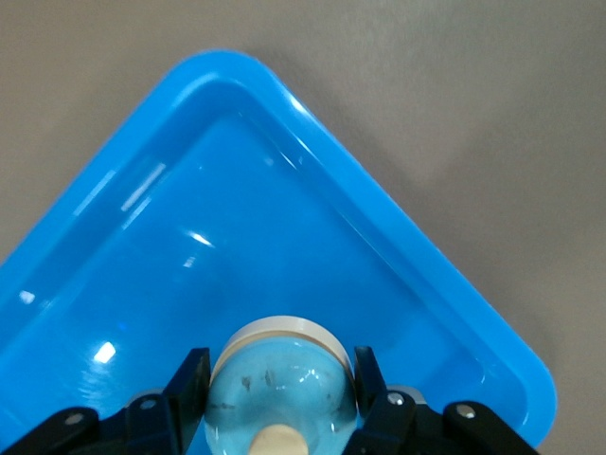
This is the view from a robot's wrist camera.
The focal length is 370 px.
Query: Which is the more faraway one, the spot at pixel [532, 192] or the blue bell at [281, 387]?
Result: Looks like the spot at pixel [532, 192].
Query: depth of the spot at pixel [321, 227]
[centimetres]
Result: The camera is 20.7cm from the spot at pixel [321, 227].
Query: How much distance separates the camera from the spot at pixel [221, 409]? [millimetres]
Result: Roughly 125mm.
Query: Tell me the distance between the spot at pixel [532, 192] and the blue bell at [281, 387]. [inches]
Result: approx 6.7in
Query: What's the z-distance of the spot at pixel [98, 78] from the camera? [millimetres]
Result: The depth is 208mm.
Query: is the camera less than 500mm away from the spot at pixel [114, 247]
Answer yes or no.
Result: Yes
